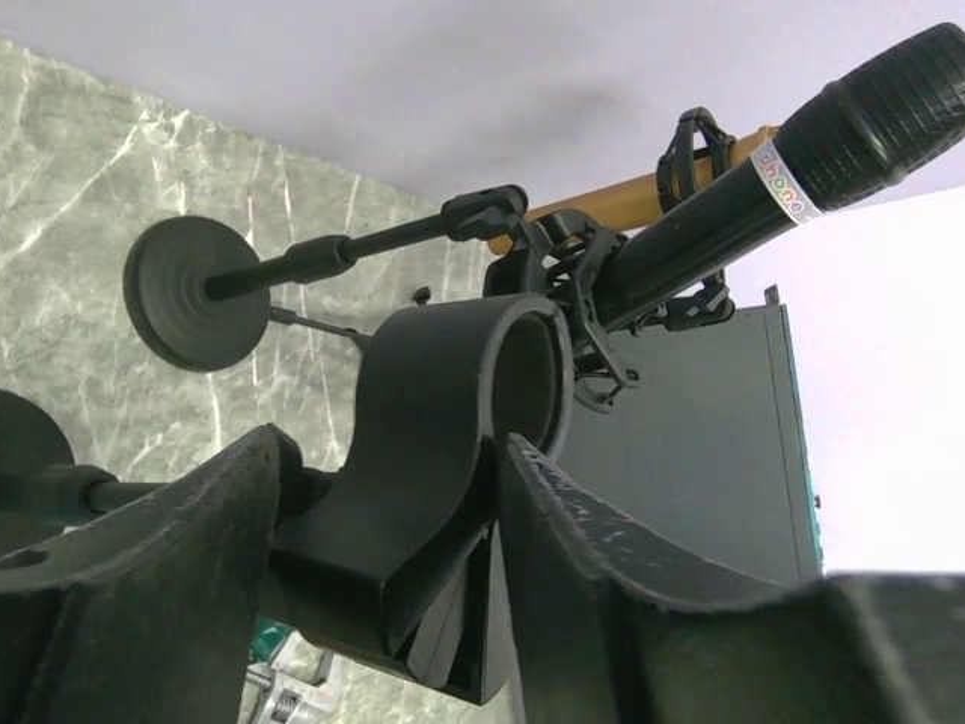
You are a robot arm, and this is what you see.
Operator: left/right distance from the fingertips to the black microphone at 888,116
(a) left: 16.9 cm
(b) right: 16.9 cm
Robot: (b) right: 16.9 cm
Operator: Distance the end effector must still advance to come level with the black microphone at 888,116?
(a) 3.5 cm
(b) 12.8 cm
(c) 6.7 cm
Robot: (b) 12.8 cm
